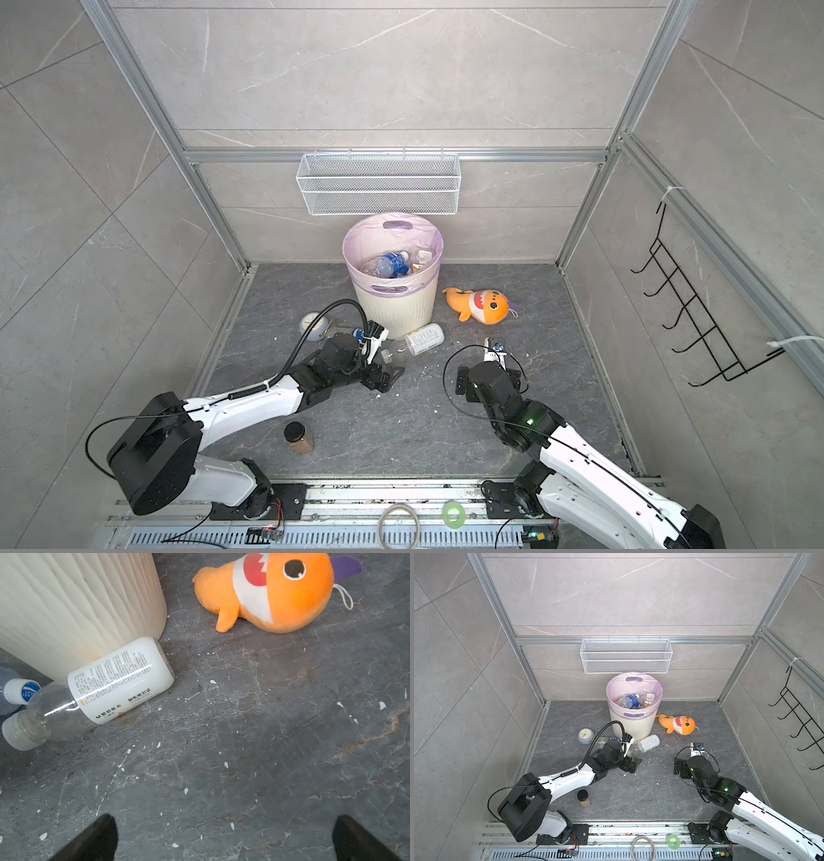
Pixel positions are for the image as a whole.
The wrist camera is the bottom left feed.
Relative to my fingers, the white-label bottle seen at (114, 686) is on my left.
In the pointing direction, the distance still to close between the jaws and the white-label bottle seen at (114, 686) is 162 millimeters.
